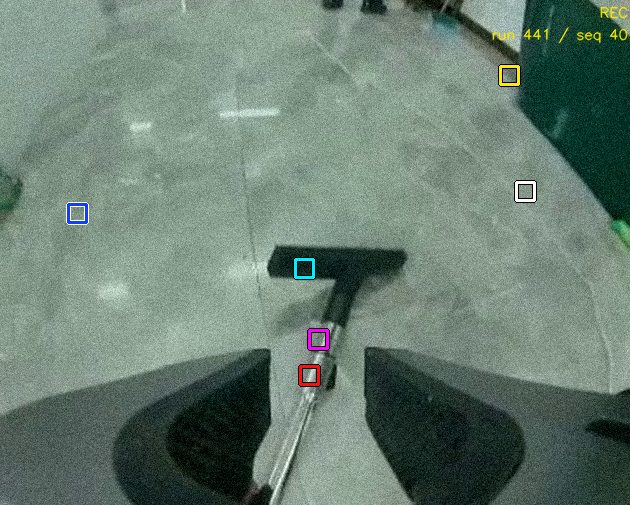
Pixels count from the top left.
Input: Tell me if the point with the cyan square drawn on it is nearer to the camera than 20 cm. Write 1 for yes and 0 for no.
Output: 0
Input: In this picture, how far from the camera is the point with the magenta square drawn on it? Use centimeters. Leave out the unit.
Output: 38.3
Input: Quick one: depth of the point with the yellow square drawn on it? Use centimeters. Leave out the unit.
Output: 116.0
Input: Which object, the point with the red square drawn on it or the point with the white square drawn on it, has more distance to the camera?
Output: point with the white square drawn on it
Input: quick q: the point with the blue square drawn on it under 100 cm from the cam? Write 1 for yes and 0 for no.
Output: 1
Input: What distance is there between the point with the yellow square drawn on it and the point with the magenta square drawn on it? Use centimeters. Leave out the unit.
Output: 185.1
